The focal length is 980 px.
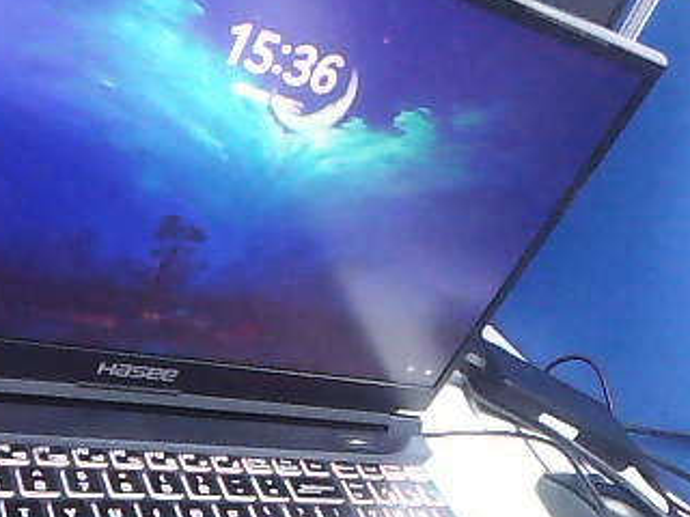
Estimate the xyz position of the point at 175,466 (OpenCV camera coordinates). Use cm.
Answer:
(-7.6, 9.3, 43.1)

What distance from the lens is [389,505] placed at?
1.576 ft

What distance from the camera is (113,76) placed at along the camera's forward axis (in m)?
0.352

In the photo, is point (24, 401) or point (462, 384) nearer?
point (24, 401)

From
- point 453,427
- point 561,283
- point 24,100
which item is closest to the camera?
point 24,100

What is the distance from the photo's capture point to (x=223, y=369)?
46.4 centimetres

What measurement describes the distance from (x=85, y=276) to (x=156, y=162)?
0.059 metres

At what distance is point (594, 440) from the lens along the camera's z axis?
26.64 inches

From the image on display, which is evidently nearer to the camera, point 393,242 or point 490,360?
point 393,242

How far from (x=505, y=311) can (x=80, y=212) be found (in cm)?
65.3

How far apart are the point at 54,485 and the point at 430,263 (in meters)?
0.203

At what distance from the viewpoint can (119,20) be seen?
341mm

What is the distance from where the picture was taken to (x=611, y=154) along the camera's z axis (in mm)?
902

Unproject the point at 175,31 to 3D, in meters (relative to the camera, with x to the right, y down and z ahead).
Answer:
(-0.059, -0.079, 0.351)

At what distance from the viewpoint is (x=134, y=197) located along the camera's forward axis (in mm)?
387

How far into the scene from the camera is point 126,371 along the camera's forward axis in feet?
1.447

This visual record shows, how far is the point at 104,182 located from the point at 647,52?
9.61 inches

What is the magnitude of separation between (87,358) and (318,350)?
0.115 meters

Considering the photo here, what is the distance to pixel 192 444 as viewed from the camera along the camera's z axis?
17.72 inches

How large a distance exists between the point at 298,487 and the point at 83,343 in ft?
0.402

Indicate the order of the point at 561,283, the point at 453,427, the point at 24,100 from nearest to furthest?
the point at 24,100 < the point at 453,427 < the point at 561,283

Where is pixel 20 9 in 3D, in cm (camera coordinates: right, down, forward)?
(-10.6, -8.1, 32.6)

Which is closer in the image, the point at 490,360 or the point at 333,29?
the point at 333,29
